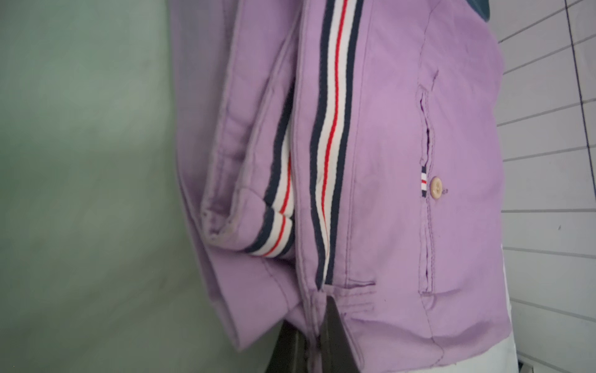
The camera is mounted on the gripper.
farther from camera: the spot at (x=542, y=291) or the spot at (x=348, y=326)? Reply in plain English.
Given the spot at (x=542, y=291) and the spot at (x=348, y=326), the farther one from the lens is the spot at (x=542, y=291).
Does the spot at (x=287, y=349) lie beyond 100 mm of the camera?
no
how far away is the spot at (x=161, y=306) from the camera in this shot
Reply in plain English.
Seen from the camera, the spot at (x=161, y=306) lies at a depth of 69 mm.
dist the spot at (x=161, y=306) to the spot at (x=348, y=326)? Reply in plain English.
Taking depth into account, the spot at (x=161, y=306) and the spot at (x=348, y=326) are 89 mm apart.
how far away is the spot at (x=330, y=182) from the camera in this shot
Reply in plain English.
The depth at the spot at (x=330, y=182) is 100 mm.
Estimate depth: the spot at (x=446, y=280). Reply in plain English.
The spot at (x=446, y=280) sits 170 mm from the camera.
